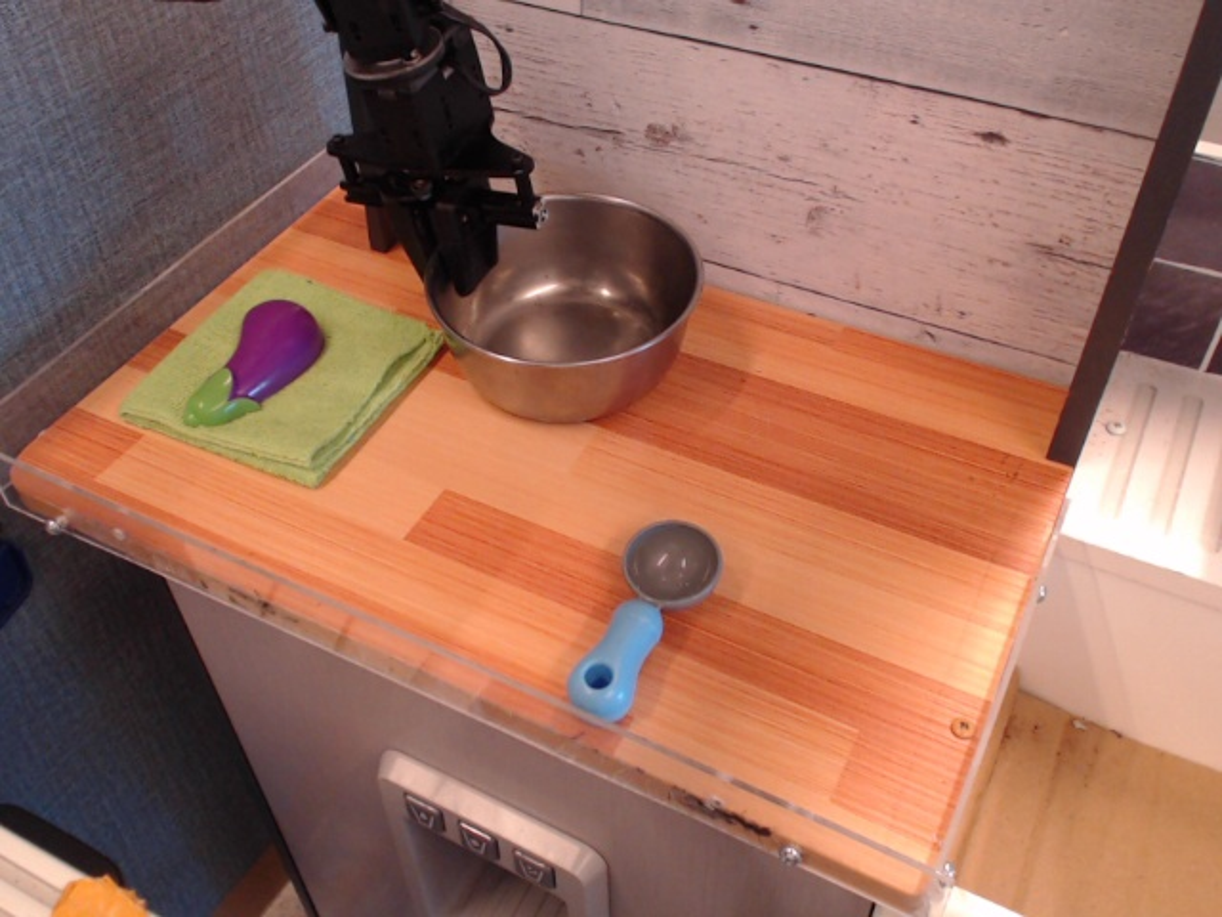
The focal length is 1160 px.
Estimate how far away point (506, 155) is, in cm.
46.7
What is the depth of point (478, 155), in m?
0.471
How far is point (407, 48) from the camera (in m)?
0.439
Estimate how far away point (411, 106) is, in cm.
45.0
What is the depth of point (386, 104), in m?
0.456
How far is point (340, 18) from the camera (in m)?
0.430
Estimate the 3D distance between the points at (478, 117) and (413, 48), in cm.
5.3
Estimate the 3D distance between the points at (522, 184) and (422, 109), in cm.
4.8
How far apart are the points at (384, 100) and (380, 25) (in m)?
0.031
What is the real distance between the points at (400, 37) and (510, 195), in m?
0.076
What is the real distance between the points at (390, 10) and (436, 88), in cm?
3.8
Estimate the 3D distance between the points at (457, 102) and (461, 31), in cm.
2.7
